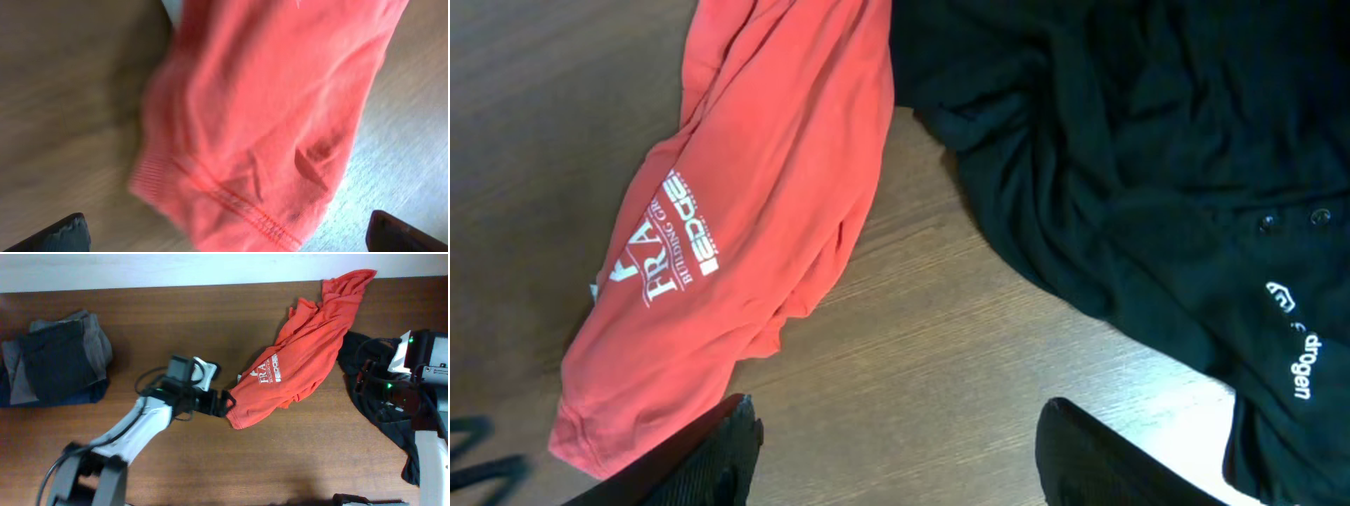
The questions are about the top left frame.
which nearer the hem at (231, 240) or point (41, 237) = Point (41, 237).
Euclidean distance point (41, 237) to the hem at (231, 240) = 3.4in.
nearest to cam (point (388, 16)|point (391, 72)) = Point (388, 16).
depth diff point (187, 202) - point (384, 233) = 2.1in.
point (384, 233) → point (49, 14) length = 6.4in.
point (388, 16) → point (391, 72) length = 2.8in.
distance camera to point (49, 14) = 5.3in.
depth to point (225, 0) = 5.7in.
